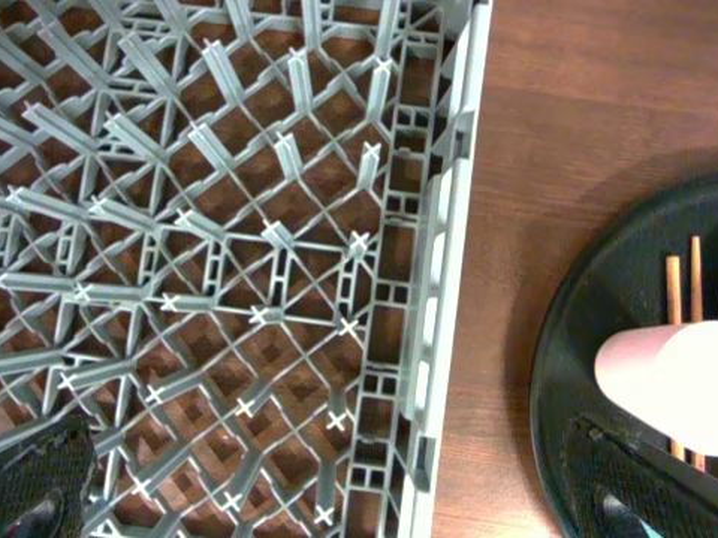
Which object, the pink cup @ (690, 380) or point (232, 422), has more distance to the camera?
Point (232, 422)
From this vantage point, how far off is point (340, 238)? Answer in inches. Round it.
15 inches
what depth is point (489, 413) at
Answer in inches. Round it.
15 inches
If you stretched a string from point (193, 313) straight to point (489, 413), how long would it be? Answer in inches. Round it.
9 inches
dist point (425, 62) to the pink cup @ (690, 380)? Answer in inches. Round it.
11 inches
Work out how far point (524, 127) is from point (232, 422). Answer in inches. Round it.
13 inches
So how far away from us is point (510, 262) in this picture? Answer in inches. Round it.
15 inches
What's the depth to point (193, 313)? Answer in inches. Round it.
14 inches
